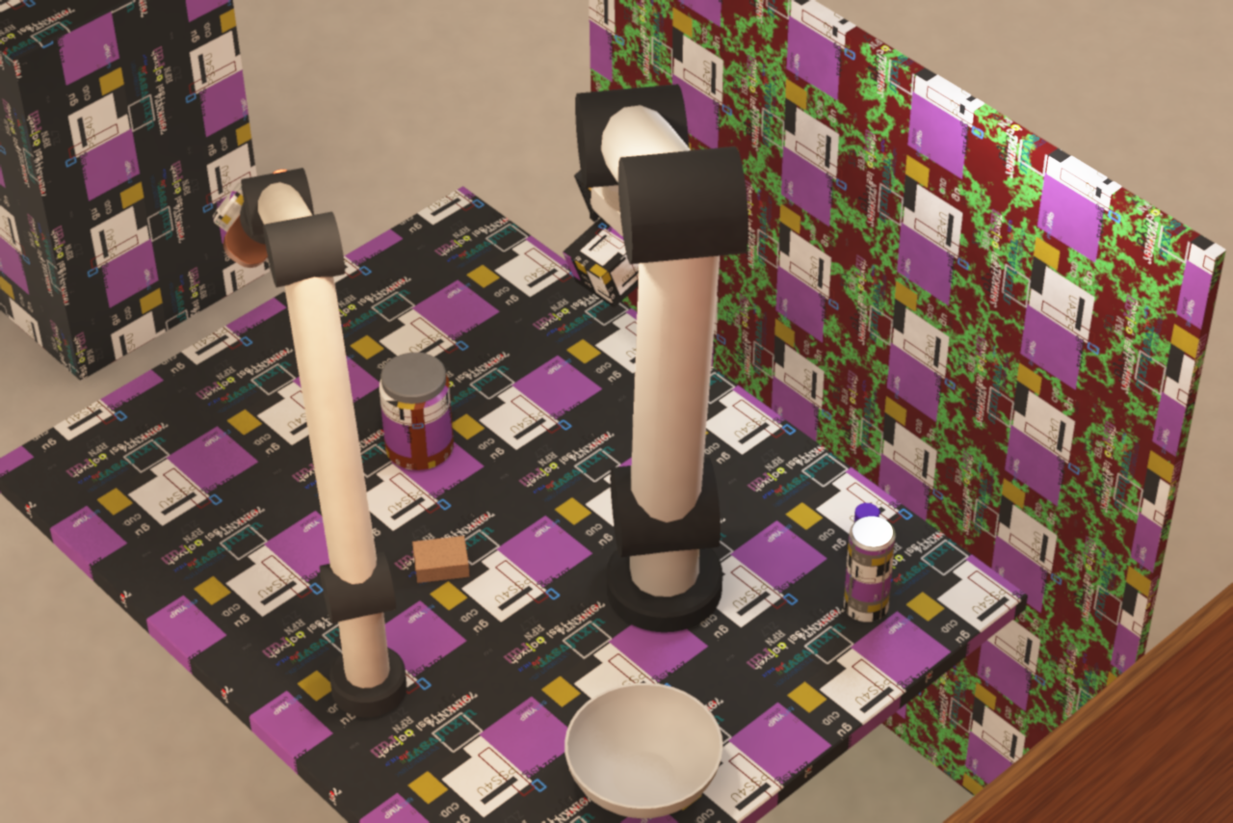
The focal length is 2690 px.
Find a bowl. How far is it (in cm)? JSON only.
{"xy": [643, 749], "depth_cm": 305.0}
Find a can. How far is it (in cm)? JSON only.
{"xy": [869, 569], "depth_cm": 311.4}
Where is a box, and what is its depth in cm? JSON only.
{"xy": [440, 559], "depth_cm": 322.9}
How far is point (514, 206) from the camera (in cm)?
500.6
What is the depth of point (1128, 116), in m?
5.18
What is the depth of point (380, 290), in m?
3.60
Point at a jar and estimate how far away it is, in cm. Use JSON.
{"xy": [416, 411], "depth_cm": 328.6}
